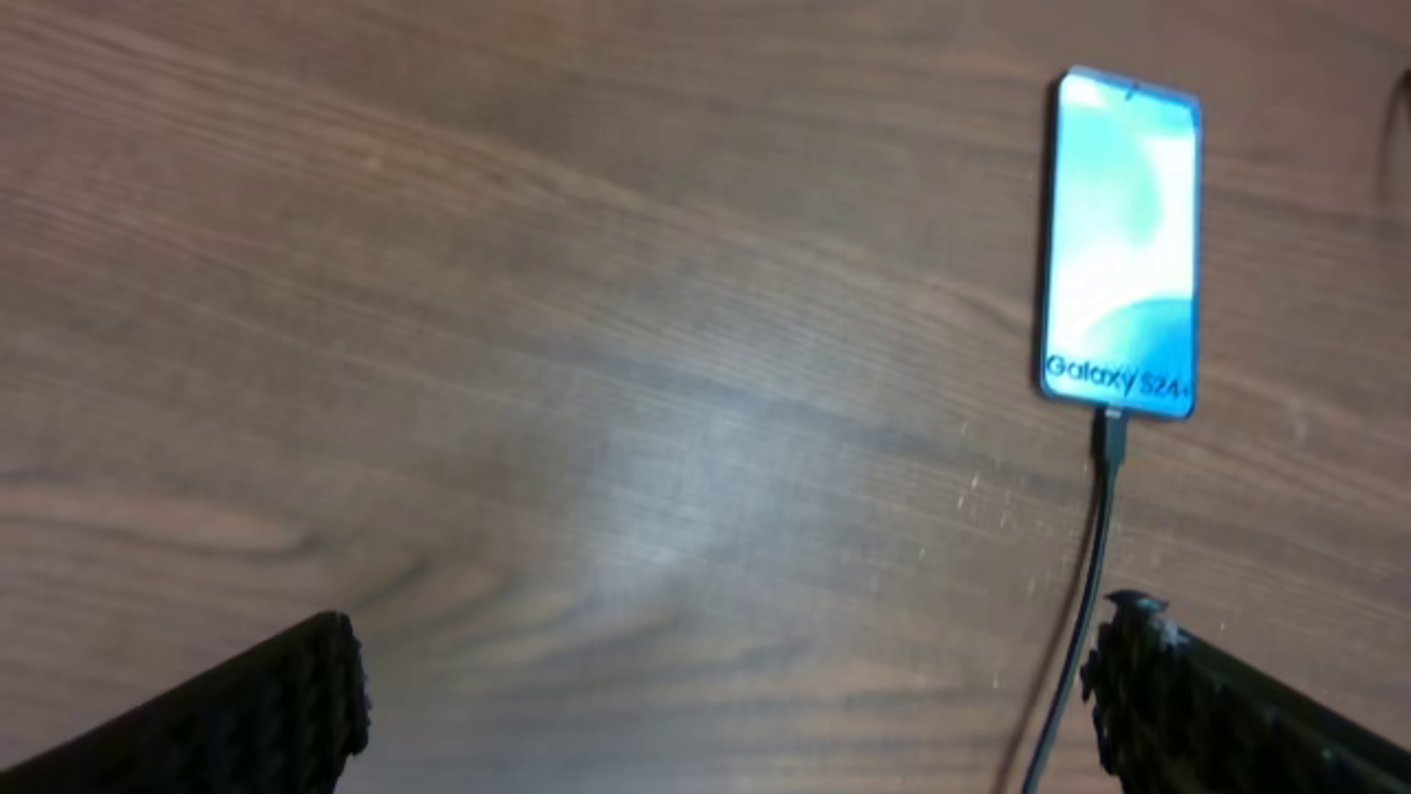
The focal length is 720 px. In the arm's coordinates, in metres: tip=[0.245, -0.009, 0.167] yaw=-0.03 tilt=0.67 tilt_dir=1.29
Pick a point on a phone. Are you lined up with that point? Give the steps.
Phone: pixel (1123, 248)
Where the gripper would land if lowered straight down: (608, 576)
Gap right in the image ≈ 0.224 m
Gap up in the image ≈ 0.145 m
Image right, in the arm's axes = (cos(yaw), sin(yaw)) = (cos(-0.03), sin(-0.03)) = (1.000, -0.030)
Image up, in the arm's axes = (-sin(yaw), cos(yaw)) = (0.030, 1.000)
Move = gap right × image right + gap up × image up = 0.224 × (1.000, -0.030) + 0.145 × (0.030, 1.000) = (0.228, 0.138) m
Target = tip + move = (0.245, -0.009) + (0.228, 0.138) = (0.473, 0.129) m
Distance to move = √(0.228² + 0.138²) = 0.267 m
Lined up (within 0.02 m)? 0.267 ≥ 0.02, so no
